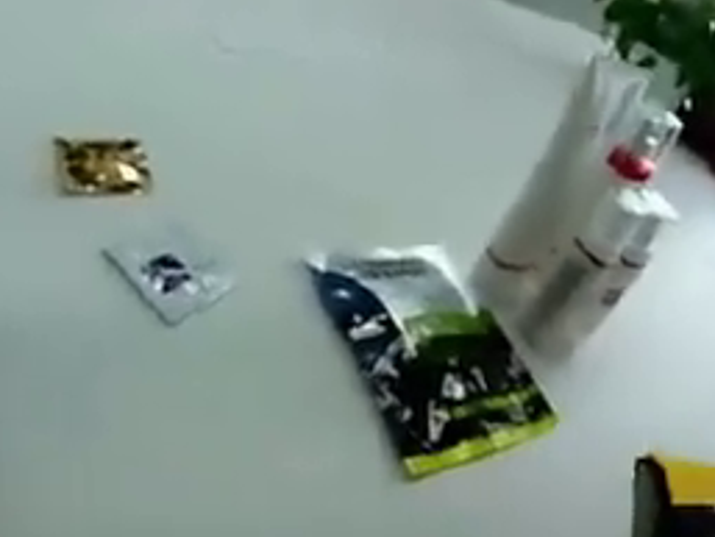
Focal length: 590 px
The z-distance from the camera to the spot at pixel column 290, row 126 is 49 cm.
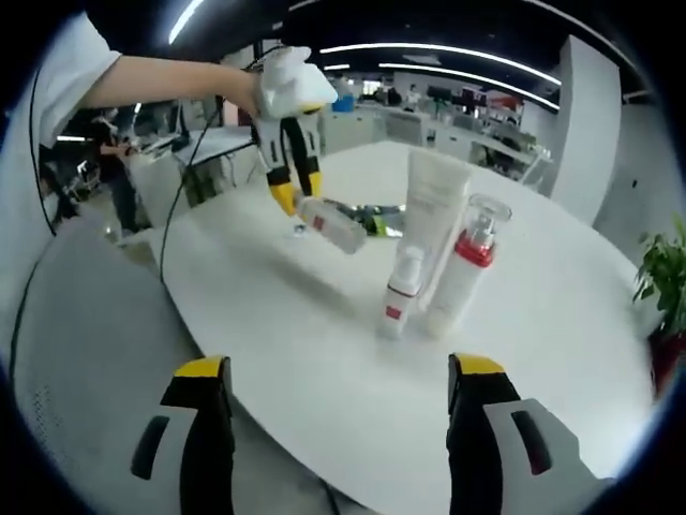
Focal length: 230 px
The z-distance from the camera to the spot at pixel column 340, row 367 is 22 cm.
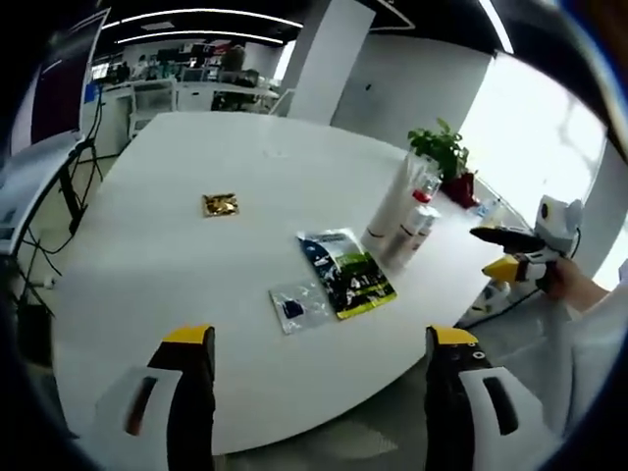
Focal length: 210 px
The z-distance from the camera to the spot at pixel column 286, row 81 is 243 cm.
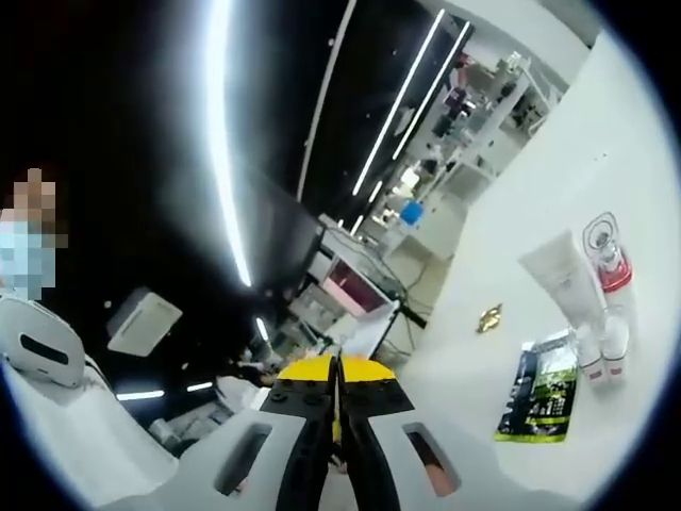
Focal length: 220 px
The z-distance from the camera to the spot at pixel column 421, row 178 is 463 cm.
